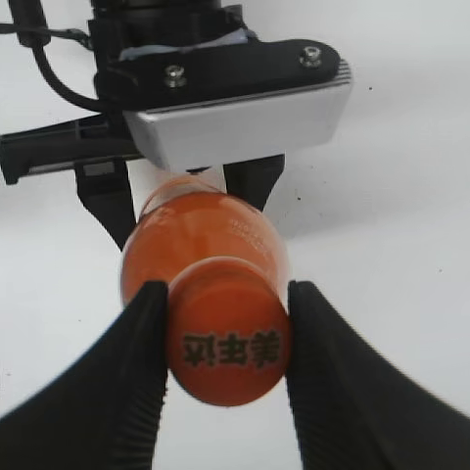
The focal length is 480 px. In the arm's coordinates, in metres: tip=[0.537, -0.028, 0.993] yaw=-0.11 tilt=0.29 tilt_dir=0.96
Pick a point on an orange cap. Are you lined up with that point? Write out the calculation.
Orange cap: at (227, 344)
Spot straight below the gripper: (230, 318)
Error right in the image: about -0.002 m
Error up in the image: about -0.003 m
Image right, in the arm's axes = (cos(yaw), sin(yaw)) = (cos(-0.11), sin(-0.11)) = (0.994, -0.110)
Image up, in the arm's axes = (-sin(yaw), cos(yaw)) = (0.110, 0.994)
Move = error right * image right + error up * image up = -0.002 * (0.994, -0.110) + (-0.003) * (0.110, 0.994) = (-0.002, -0.003) m
Target = tip + move = (0.537, -0.028) + (-0.002, -0.003) = (0.535, -0.031) m
Distance to move = sqrt((-0.002)^2 + (-0.003)^2) = 0.004 m
Lined up (within 0.02 m)? 0.004 < 0.02, so yes
